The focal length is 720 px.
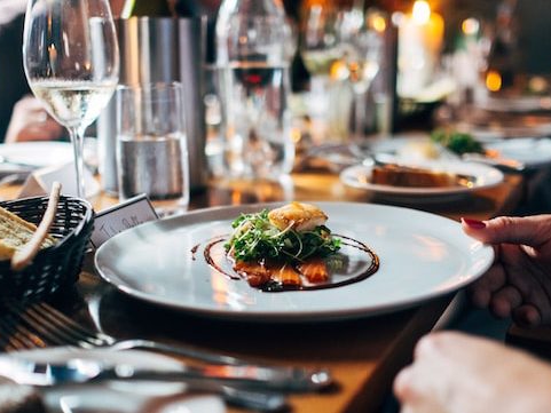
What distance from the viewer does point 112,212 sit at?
940 millimetres

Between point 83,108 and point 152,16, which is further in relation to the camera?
point 152,16

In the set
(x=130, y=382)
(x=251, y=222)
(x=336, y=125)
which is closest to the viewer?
(x=130, y=382)

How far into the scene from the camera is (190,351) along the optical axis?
0.56 metres

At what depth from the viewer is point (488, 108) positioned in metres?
2.74

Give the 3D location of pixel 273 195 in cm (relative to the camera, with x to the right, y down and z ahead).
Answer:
(0, -2, 128)

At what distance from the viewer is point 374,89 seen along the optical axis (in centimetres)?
218

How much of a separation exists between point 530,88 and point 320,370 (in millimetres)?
3692

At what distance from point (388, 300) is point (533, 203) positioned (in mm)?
1669

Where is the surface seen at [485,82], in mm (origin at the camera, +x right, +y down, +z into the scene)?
(1004, -593, 3459)

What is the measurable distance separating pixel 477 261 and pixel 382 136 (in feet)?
4.62

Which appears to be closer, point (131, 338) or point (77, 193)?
point (131, 338)

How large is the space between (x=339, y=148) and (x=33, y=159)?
68 centimetres

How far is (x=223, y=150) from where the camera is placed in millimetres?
1512

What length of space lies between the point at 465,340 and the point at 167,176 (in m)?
0.72

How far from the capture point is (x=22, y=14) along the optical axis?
2428mm

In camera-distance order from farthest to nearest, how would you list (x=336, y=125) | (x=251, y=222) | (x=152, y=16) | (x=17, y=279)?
(x=336, y=125), (x=152, y=16), (x=251, y=222), (x=17, y=279)

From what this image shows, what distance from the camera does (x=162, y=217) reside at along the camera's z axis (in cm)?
103

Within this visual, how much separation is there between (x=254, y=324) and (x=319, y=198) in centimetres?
63

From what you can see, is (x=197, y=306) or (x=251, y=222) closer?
(x=197, y=306)

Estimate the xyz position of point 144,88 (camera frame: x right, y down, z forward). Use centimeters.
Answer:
(-21, -19, 113)

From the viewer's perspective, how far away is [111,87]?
989 mm

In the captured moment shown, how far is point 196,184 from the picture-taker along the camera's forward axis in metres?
1.33
